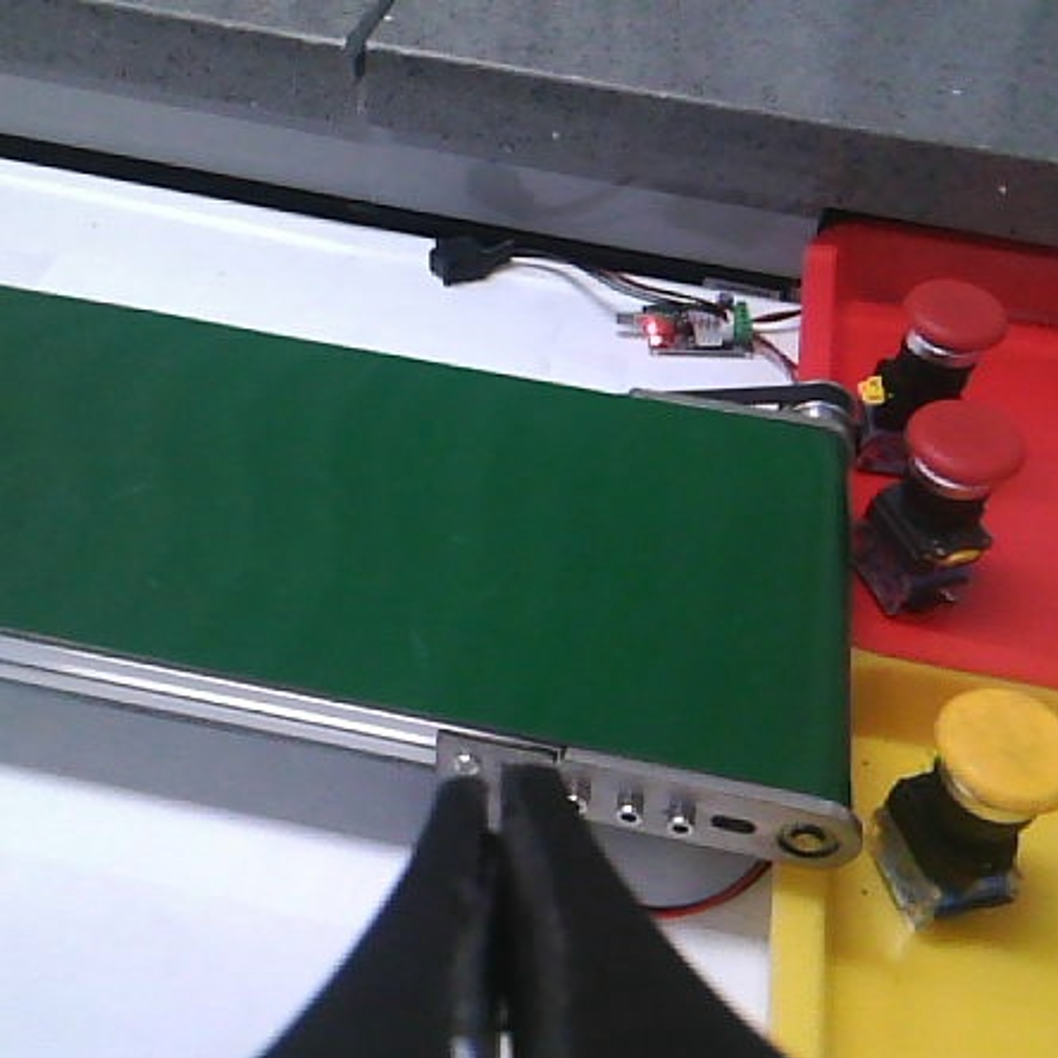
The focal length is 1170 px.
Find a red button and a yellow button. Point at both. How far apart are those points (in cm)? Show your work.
Red button: at (954, 315), depth ≈ 43.0 cm
Yellow button: at (1011, 756), depth ≈ 30.6 cm
Difference across the image ≈ 14.2 cm
Depth difference = 43.0 - 30.6 = 12.4 cm
Distance = √(difference across the image² + depth difference²) = √(14.2² + 12.4²) = 18.9 cm
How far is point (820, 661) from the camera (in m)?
0.336
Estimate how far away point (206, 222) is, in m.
0.593
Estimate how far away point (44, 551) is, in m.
0.348
